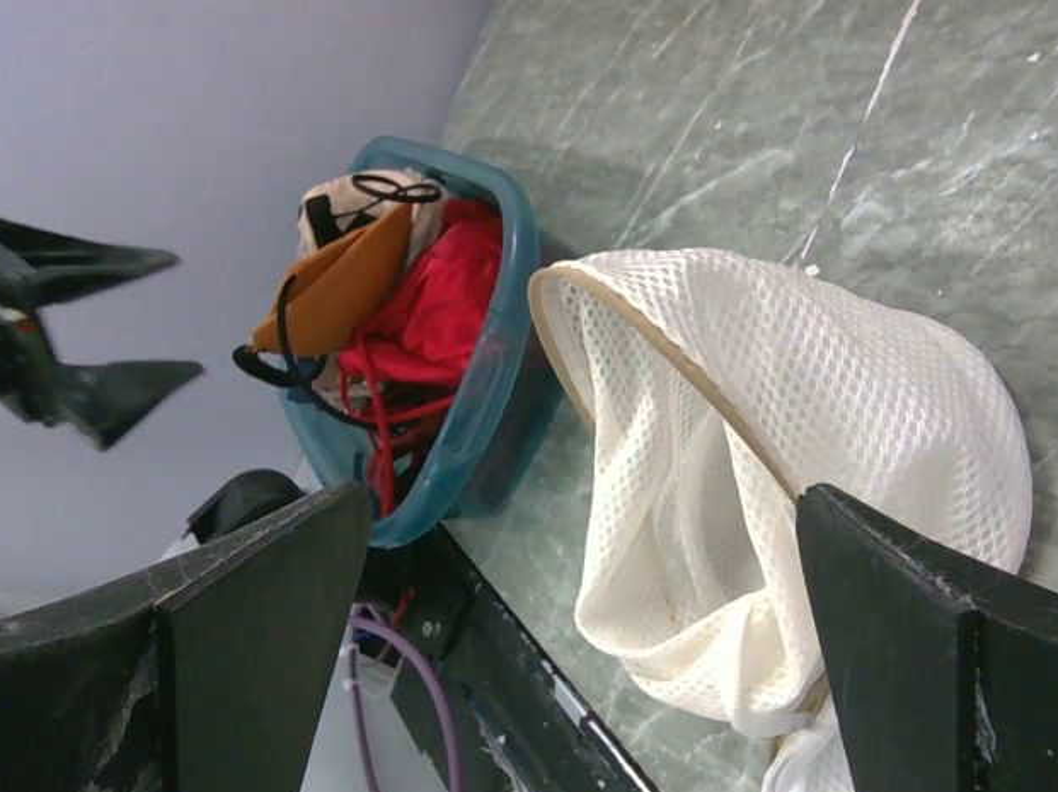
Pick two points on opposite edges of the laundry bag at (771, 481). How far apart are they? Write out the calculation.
Actual size ≈ 16.0 cm
Edge pixels: (592, 508), (1024, 445)
Apparent size = √((1024 − 592)² + (508 − 445)²) = 437 px
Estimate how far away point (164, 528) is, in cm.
75.6
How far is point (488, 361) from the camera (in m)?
0.404
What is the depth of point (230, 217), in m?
0.684
